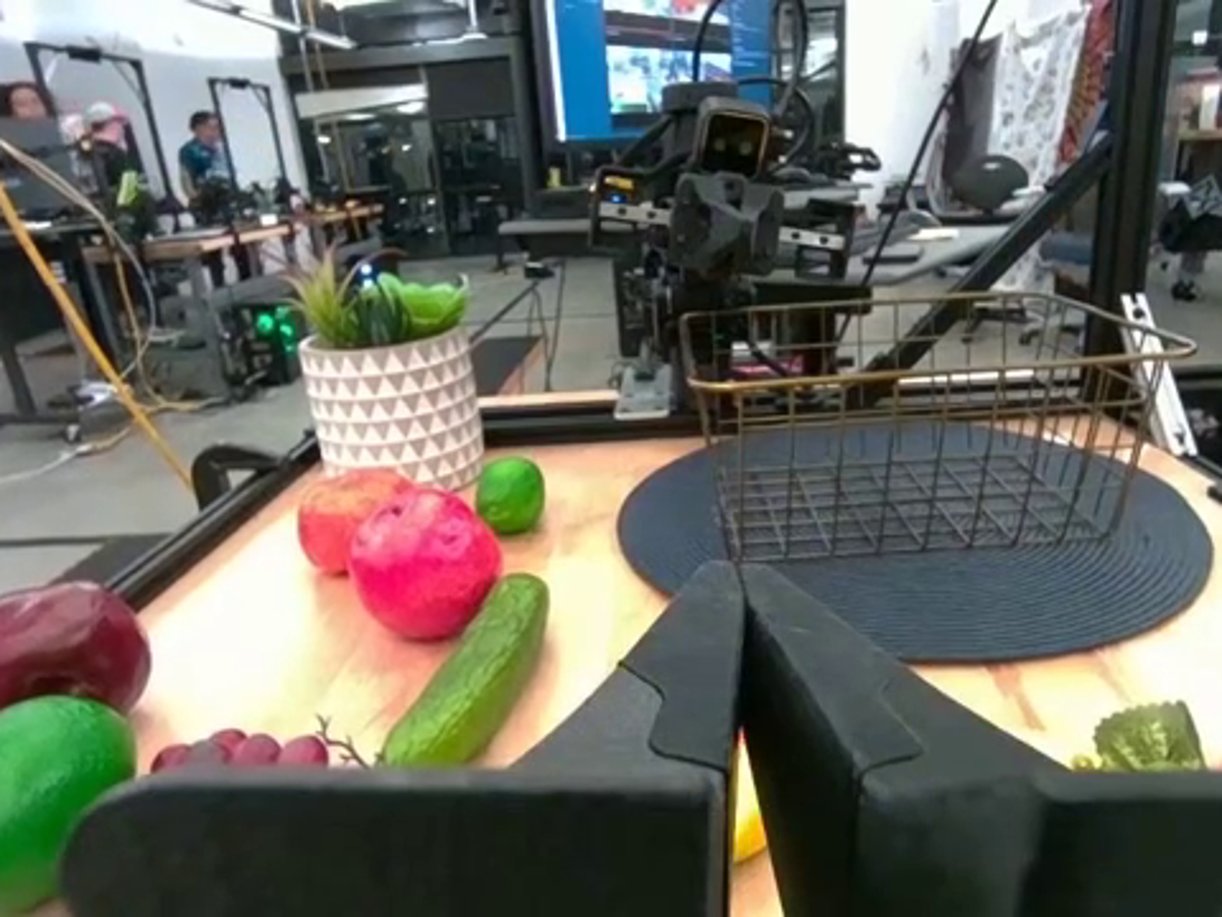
Is the lime located at (512, 482)'s width under 10 cm? True or false? Answer: True
So which is further, the cucumber located at (439, 737) or the lime located at (512, 482)? Answer: The lime
